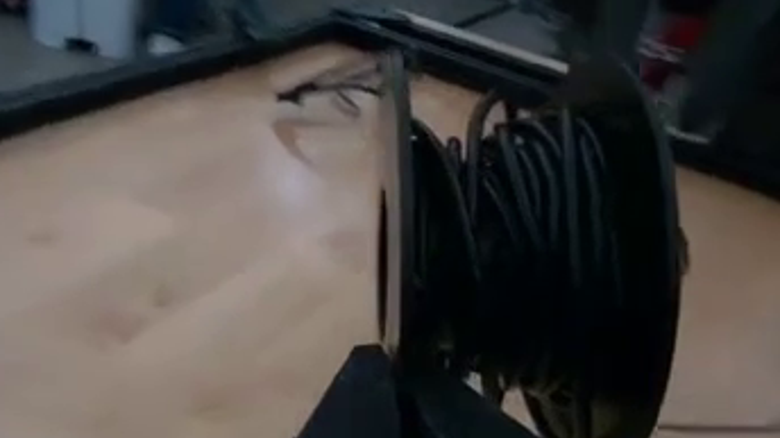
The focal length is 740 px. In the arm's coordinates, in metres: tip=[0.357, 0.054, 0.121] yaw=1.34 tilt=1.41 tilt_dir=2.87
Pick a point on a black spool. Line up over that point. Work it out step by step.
Black spool: at (529, 241)
Spot straight below the gripper: (403, 388)
Gap right in the picture: about 0.016 m
Gap up in the picture: about 0.017 m
Picture right, in the arm's axes = (cos(yaw), sin(yaw)) = (cos(1.34), sin(1.34)) = (0.229, 0.973)
Picture up, in the arm's axes = (-sin(yaw), cos(yaw)) = (-0.973, 0.229)
Move = gap right * picture right + gap up * picture up = 0.016 * (0.229, 0.973) + 0.017 * (-0.973, 0.229) = (-0.013, 0.019) m
New position = tip + move = (0.357, 0.054) + (-0.013, 0.019) = (0.344, 0.073) m
Distance to move = sqrt((-0.013)^2 + 0.019^2) = 0.023 m
Lined up to begin with (within 0.02 m)? 0.023 >= 0.02, so no
